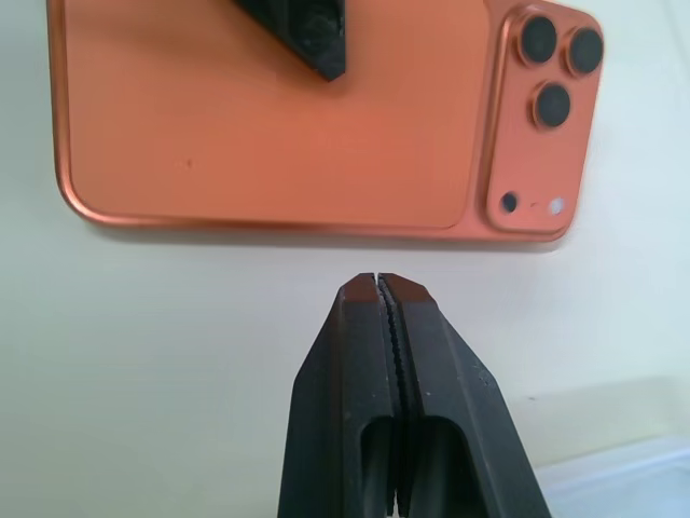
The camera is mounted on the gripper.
### Taking depth into account, what's the distance between pixel (305, 414) and pixel (193, 55)?
Options: 6.9 cm | 9.8 cm
9.8 cm

### I want to know how far pixel (493, 93) is from pixel (513, 201).
Options: 19.6 cm | 11.6 cm | 4.0 cm | 6.8 cm
4.0 cm

### How far is pixel (513, 201) from me, looking through this camera?
Options: 16.1 cm | 32.4 cm | 65.4 cm
16.1 cm

### Please tell me the depth of pixel (493, 93) as seen from the camera.
Options: 26.3 cm | 15.1 cm | 45.9 cm | 79.9 cm
15.1 cm

